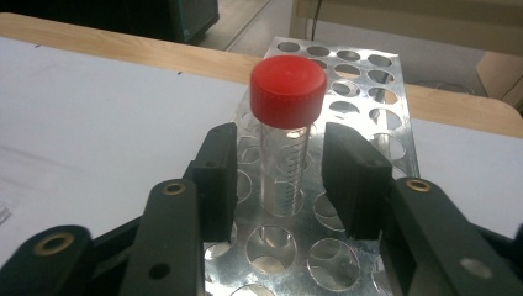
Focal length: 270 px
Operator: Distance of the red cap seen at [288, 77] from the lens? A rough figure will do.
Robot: The camera is 7 cm from the red cap seen at [288, 77].
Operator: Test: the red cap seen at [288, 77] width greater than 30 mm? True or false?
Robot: false
